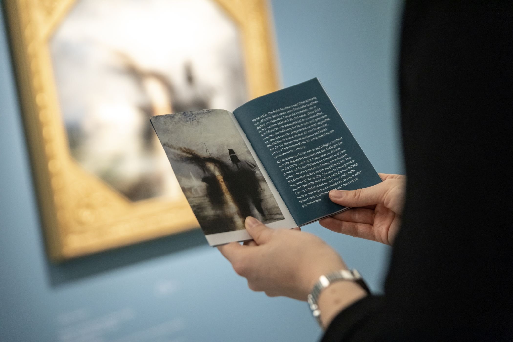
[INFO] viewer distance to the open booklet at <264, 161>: 58 centimetres
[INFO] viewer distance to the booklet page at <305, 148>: 59 centimetres
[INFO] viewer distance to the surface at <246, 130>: 59 centimetres
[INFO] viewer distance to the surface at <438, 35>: 34 centimetres
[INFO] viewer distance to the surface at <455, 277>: 35 centimetres
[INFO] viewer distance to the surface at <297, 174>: 58 centimetres
